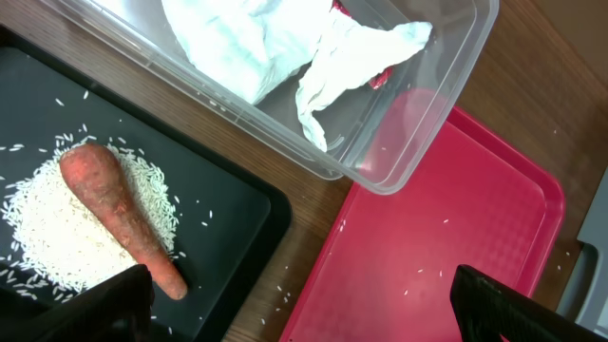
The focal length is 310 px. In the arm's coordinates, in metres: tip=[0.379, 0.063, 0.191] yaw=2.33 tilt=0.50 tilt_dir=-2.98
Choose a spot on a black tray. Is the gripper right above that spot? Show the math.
Black tray: pixel (229, 247)
Going straight down, the gripper lands at: (239, 197)
Offset right in the picture ≈ -0.009 m
Offset up in the picture ≈ -0.046 m
Picture right, in the arm's axes = (cos(yaw), sin(yaw)) = (cos(2.33), sin(2.33)) = (-0.688, 0.725)
Picture up, in the arm's axes = (-sin(yaw), cos(yaw)) = (-0.725, -0.688)
Move = offset right × picture right + offset up × picture up = -0.009 × (-0.688, 0.725) + (-0.046) × (-0.725, -0.688) = (0.040, 0.025) m
Goal = tip + move = (0.379, 0.063) + (0.040, 0.025) = (0.419, 0.088) m
Distance to move = √(0.040² + 0.025²) = 0.047 m
Lined up (within 0.02 m)? 0.047 ≥ 0.02, so no
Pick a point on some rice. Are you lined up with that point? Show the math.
Rice: pixel (74, 255)
Going straight down, the gripper lands at: (239, 197)
Offset right in the picture ≈ -0.133 m
Offset up in the picture ≈ -0.042 m
Picture right, in the arm's axes = (cos(yaw), sin(yaw)) = (cos(2.33), sin(2.33)) = (-0.688, 0.725)
Picture up, in the arm's axes = (-sin(yaw), cos(yaw)) = (-0.725, -0.688)
Move = offset right × picture right + offset up × picture up = -0.133 × (-0.688, 0.725) + (-0.042) × (-0.725, -0.688) = (0.122, -0.068) m
Goal = tip + move = (0.379, 0.063) + (0.122, -0.068) = (0.501, -0.005) m
Distance to move = √(0.122² + (-0.068)²) = 0.140 m
Lined up (within 0.02 m)? 0.140 ≥ 0.02, so no
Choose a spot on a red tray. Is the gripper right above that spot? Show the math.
Red tray: pixel (473, 214)
Going straight down, the gripper lands at: (239, 197)
Offset right in the picture ≈ 0.278 m
Offset up in the picture ≈ -0.028 m
Picture right, in the arm's axes = (cos(yaw), sin(yaw)) = (cos(2.33), sin(2.33)) = (-0.688, 0.725)
Picture up, in the arm's axes = (-sin(yaw), cos(yaw)) = (-0.725, -0.688)
Move = offset right × picture right + offset up × picture up = 0.278 × (-0.688, 0.725) + (-0.028) × (-0.725, -0.688) = (-0.171, 0.221) m
Goal = tip + move = (0.379, 0.063) + (-0.171, 0.221) = (0.208, 0.284) m
Distance to move = √((-0.171)² + 0.221²) = 0.279 m
Lined up (within 0.02 m)? 0.279 ≥ 0.02, so no
